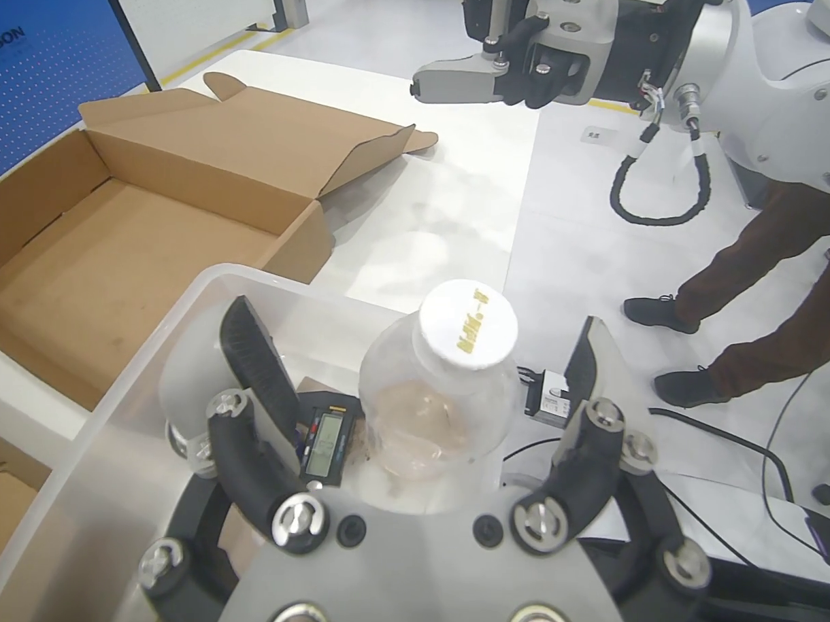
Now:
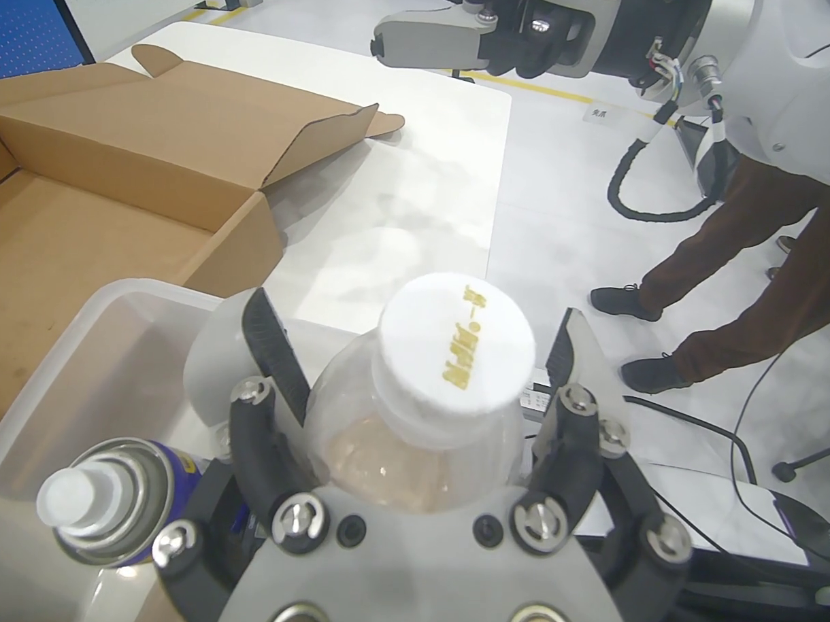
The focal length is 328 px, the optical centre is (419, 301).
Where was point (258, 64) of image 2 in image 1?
[310, 89]
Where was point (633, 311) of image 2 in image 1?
[668, 323]
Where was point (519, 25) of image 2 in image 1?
[528, 67]
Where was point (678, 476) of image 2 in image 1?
[706, 488]
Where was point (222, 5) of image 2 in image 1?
[271, 27]
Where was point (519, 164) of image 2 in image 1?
[553, 173]
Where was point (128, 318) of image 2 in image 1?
[220, 295]
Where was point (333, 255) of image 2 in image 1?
[373, 255]
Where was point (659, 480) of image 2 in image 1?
[685, 490]
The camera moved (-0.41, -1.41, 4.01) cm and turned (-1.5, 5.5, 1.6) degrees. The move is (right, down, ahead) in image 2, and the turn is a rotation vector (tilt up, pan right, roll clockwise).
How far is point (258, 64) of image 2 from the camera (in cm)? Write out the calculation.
In image 1: (310, 89)
Lens distortion: too large to triangulate
Depth by eye ≈ 47.0 cm
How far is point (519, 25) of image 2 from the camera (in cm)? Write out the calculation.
In image 1: (528, 67)
Lens distortion: too large to triangulate
Depth by eye ≈ 14.3 cm
